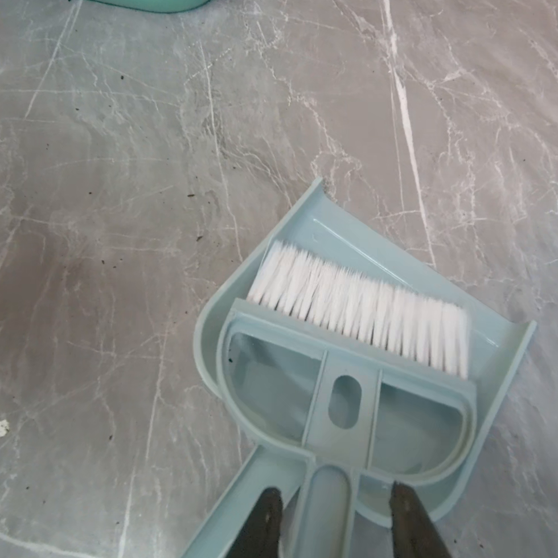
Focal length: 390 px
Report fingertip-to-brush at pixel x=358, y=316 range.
8.6 centimeters.
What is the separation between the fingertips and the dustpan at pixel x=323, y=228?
13.1 centimeters.
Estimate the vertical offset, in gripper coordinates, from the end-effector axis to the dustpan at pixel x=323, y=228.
2.3 centimeters up.
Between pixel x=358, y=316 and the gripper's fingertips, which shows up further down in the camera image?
The gripper's fingertips.
